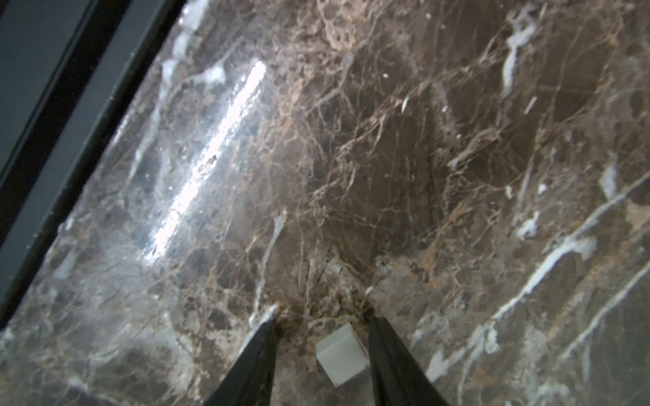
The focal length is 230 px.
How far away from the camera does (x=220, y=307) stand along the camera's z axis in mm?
94

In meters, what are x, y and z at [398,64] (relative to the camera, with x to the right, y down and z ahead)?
(0.029, -0.050, 0.088)

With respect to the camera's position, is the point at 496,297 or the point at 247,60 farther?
the point at 496,297

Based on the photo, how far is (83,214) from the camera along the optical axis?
0.280 ft

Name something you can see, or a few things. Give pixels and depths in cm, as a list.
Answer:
- small white plastic block [340,354]: 9.7 cm

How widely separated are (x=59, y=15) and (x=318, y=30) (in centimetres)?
8.5

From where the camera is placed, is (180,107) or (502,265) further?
(502,265)

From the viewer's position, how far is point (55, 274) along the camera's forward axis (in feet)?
0.286

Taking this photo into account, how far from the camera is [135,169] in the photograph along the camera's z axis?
0.085m

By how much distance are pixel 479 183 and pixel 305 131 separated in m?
0.077

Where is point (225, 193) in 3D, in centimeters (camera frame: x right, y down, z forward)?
(-3.9, -0.3, 8.9)

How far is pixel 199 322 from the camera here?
0.310ft

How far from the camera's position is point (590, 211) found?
105 millimetres

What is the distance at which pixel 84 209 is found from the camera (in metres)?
0.085

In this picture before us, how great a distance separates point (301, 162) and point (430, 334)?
93mm

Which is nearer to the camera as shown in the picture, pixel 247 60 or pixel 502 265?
pixel 247 60

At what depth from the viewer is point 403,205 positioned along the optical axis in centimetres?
9.6

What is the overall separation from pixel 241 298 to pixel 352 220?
5.5 centimetres
